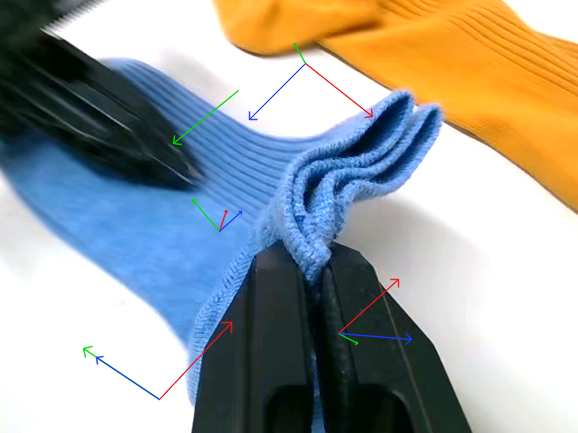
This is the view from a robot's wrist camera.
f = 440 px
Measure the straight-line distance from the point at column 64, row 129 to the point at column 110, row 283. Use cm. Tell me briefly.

6.1 cm

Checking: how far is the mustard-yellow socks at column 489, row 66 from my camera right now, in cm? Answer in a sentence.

The mustard-yellow socks at column 489, row 66 sit about 18.2 cm away.

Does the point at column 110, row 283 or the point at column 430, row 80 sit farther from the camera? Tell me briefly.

That's the point at column 430, row 80.

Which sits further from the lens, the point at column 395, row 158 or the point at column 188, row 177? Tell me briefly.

The point at column 188, row 177 is more distant.

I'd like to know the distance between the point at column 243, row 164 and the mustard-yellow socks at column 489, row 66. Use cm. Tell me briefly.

~11.0 cm

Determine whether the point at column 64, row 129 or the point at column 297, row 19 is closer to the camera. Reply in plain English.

The point at column 64, row 129, by the look of it.

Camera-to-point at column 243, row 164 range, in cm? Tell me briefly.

Estimated at 16.2 cm.

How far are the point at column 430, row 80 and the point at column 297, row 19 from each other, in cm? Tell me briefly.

They're about 7.1 cm apart.

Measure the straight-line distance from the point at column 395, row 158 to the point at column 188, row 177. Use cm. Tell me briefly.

That's roughly 8.7 cm.

